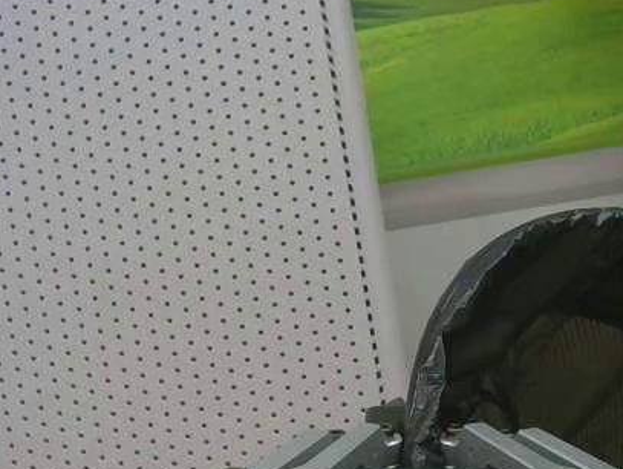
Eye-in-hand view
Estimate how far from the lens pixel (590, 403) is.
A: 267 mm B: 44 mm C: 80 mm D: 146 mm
A: 267 mm
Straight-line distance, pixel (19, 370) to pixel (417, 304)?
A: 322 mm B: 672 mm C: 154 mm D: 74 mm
B: 672 mm
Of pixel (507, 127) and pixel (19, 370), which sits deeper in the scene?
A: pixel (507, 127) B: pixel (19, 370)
A: pixel (507, 127)
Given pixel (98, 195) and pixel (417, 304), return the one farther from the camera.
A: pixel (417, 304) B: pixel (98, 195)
A: pixel (417, 304)
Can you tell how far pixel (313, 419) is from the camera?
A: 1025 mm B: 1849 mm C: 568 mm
C: 568 mm
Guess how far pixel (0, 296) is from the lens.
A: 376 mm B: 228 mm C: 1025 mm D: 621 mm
D: 621 mm
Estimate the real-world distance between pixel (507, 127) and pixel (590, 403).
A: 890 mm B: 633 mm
A: 890 mm
